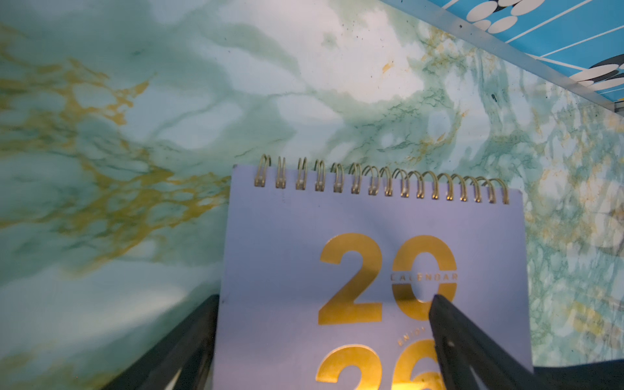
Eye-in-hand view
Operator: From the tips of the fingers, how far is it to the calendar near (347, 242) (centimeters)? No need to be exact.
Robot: 3 cm
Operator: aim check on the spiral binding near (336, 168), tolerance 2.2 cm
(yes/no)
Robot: no
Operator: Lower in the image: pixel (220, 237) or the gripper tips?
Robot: the gripper tips
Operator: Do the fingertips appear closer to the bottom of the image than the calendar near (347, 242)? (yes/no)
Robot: yes
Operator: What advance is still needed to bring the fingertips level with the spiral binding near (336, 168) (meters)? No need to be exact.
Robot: 0.05 m
